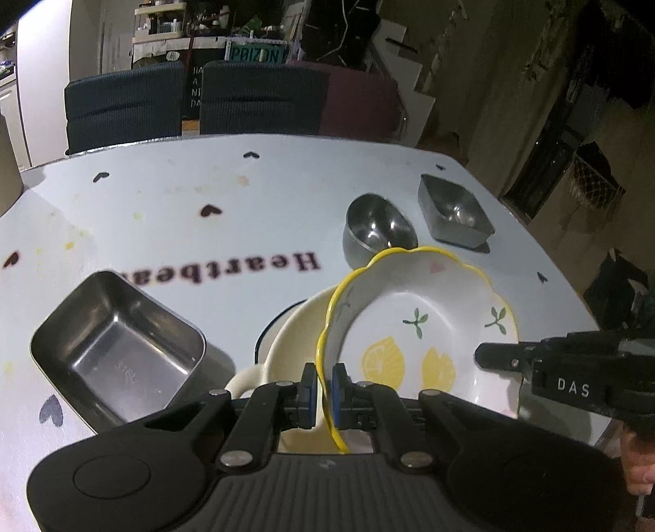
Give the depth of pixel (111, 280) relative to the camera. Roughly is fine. Around 9 inches.
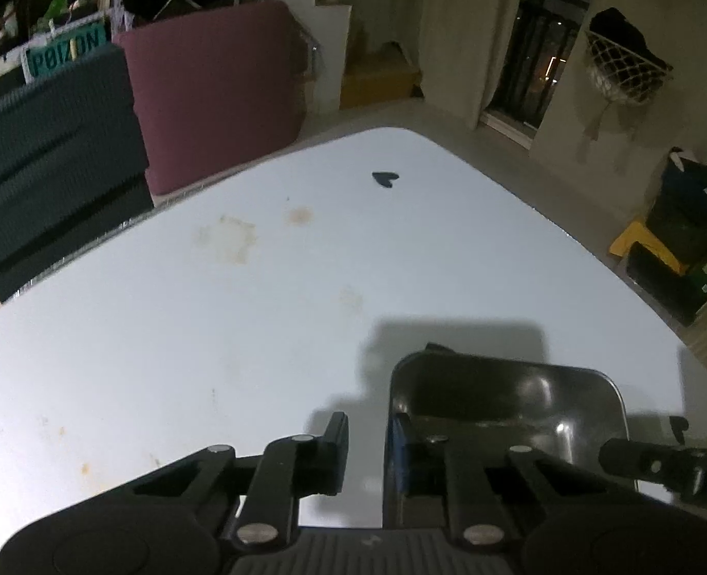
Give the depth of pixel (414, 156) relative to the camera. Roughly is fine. Around 14 inches.
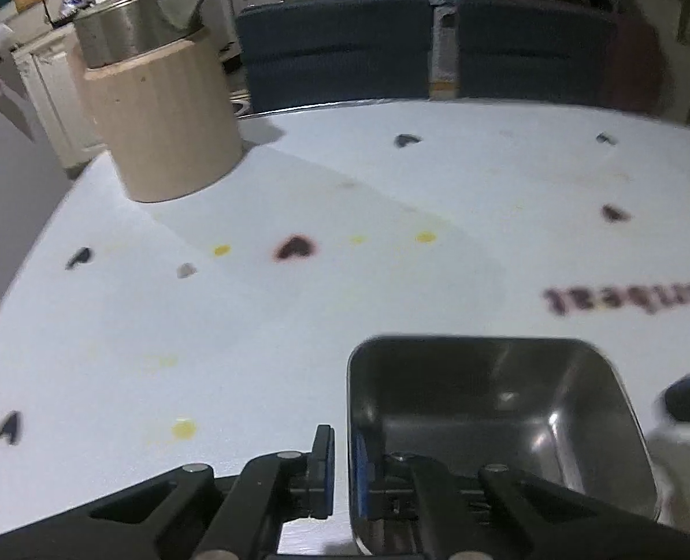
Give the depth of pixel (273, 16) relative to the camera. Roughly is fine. Around 29 inches.
